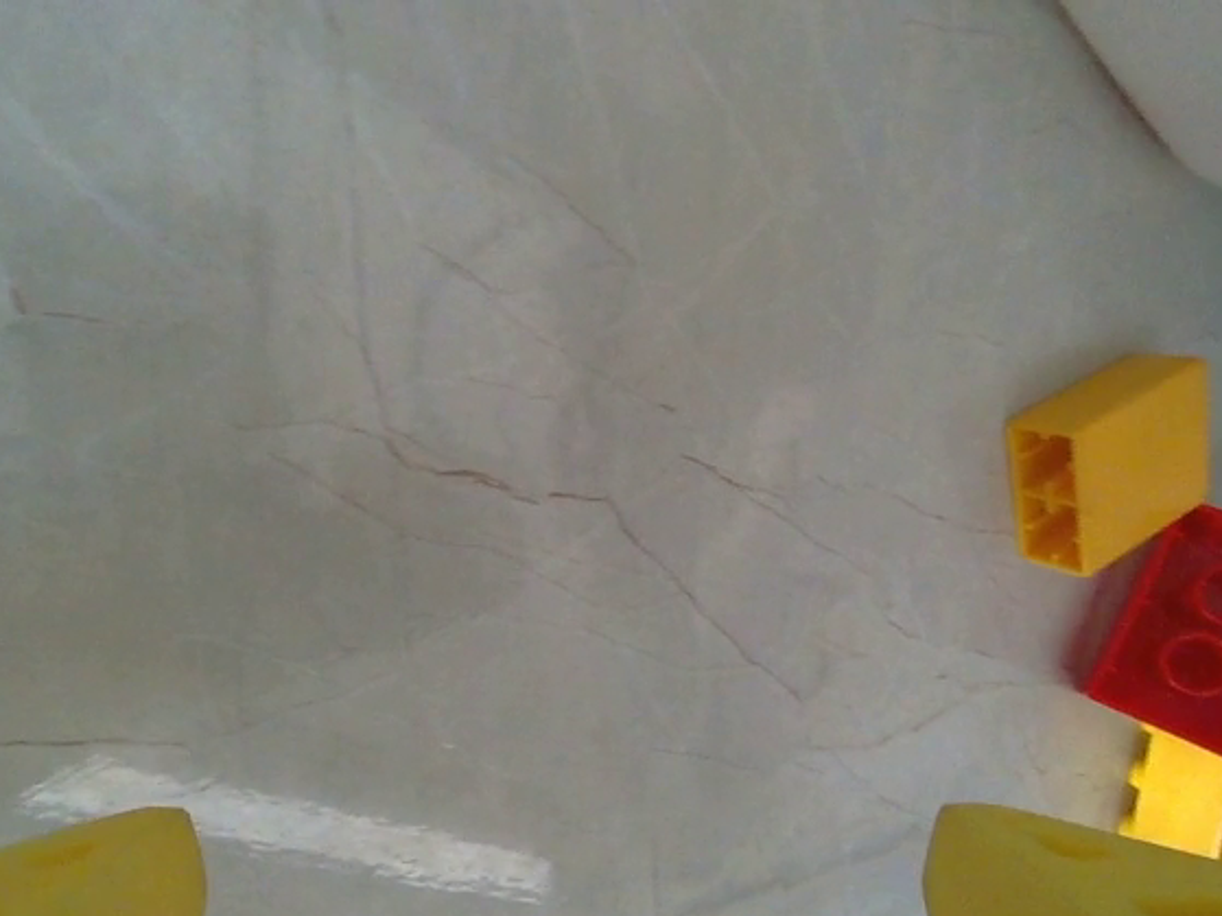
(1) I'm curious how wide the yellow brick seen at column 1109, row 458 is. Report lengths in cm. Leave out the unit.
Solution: 4.2
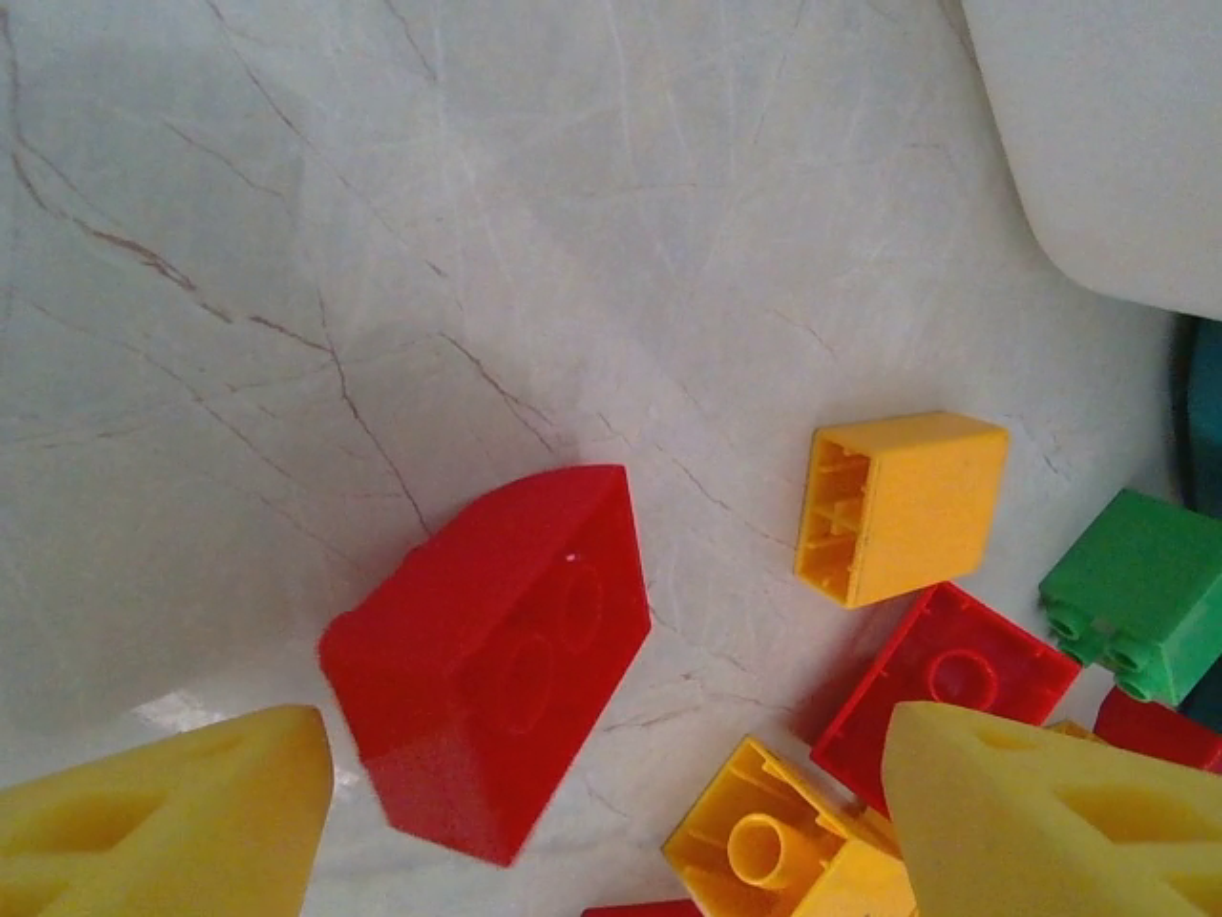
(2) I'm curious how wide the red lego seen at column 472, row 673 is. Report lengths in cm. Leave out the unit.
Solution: 3.4
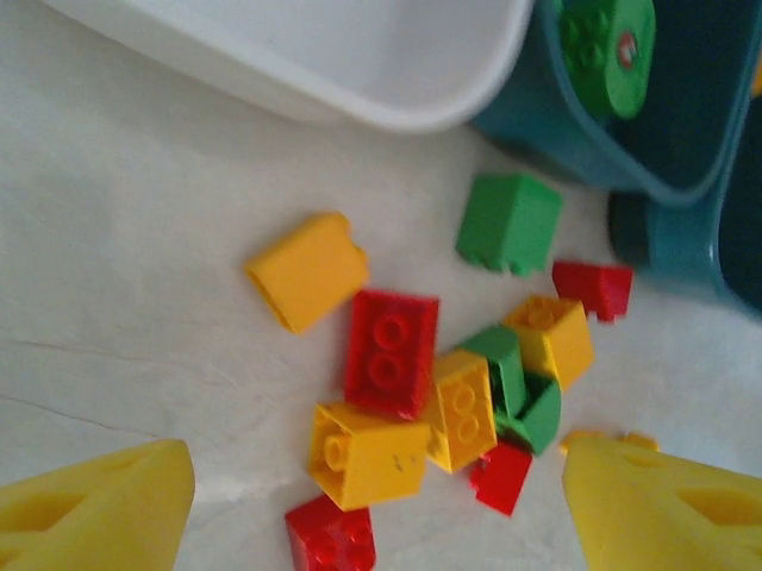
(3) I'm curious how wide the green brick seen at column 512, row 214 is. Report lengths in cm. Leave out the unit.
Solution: 4.3
